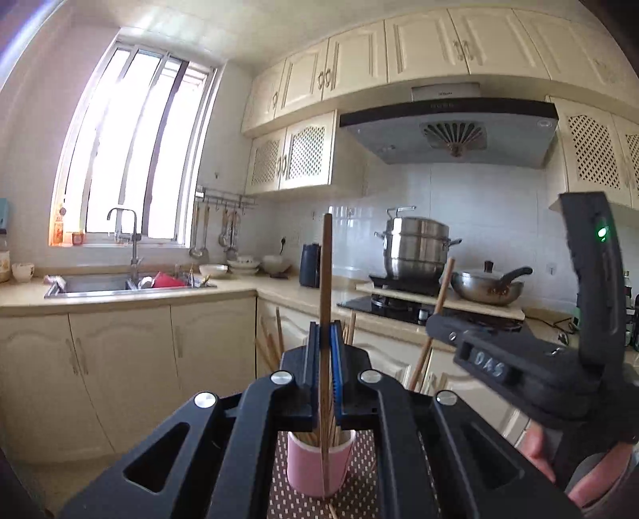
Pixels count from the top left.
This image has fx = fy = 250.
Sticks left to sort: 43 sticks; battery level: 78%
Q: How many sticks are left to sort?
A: There are 43 sticks left to sort.
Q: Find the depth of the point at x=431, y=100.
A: ~67.7 centimetres
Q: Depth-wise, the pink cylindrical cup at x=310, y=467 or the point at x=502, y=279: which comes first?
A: The pink cylindrical cup at x=310, y=467
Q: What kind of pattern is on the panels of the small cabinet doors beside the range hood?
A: They have a crisscross lattice pattern.
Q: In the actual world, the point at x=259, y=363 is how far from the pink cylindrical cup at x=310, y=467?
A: ~105.3 centimetres
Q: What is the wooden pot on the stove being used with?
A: The pot on the stove is not wooden; it is shiny metal, and no use of it is shown.
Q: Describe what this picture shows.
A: A black gripper holds a brown stick above a pink cup of sticks in a kitchen with cream cabinets, a sink under a window, and a stove with metal cookware.
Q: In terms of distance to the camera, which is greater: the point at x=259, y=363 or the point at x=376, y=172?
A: The point at x=376, y=172
